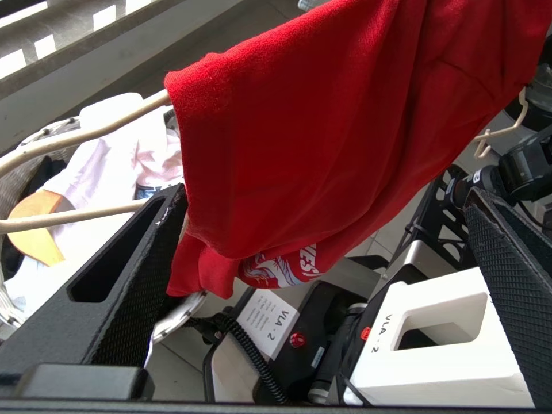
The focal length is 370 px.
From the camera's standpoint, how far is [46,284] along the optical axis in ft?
1.733

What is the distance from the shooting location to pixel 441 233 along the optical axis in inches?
26.54

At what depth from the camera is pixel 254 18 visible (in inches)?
55.34

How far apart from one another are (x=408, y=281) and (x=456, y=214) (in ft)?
0.593

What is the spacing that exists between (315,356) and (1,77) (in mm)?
762

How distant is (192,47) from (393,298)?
3.409ft

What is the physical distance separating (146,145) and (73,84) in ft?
1.215

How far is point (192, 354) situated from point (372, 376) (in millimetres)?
539

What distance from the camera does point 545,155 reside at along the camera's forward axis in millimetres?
526

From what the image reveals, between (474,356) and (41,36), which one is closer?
(474,356)

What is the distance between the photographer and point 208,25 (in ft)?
4.023

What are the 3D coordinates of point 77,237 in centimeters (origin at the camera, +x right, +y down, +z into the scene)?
(-29.9, 4.6, 57.8)

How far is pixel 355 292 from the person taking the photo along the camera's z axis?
0.793m

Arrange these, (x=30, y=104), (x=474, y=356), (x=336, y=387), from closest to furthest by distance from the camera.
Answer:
(x=474, y=356) → (x=336, y=387) → (x=30, y=104)

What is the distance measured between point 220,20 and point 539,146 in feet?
3.539

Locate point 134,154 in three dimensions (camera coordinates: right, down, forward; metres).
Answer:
(-0.234, -0.087, 0.636)

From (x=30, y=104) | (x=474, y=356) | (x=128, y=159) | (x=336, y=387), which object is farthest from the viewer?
(x=30, y=104)

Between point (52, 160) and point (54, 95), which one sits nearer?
point (52, 160)

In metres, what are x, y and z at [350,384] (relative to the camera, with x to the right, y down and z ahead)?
(0.098, 0.234, 0.484)

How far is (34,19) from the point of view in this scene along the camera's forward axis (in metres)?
0.758

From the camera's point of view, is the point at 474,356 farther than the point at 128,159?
No

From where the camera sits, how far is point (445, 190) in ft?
2.309

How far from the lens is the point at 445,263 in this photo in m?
0.616
